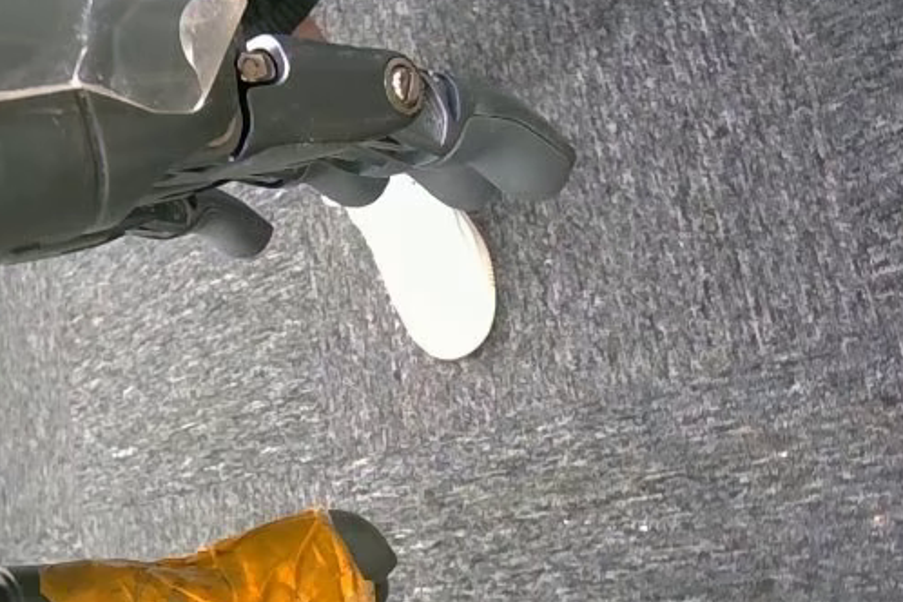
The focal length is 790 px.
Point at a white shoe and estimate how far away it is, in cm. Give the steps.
Location: (428, 249)
Edges: (386, 288), (482, 240)
Size in the image = √((482 − 386)² + (288 − 240)²) = 107 px
Actual size ≈ 9.6 cm
Distance = focal length × actual size / size in the image = 790 × 9.6 / 107 = 70.9 cm
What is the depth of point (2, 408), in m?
1.23
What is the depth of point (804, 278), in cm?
50.7
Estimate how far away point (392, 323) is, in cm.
72.4
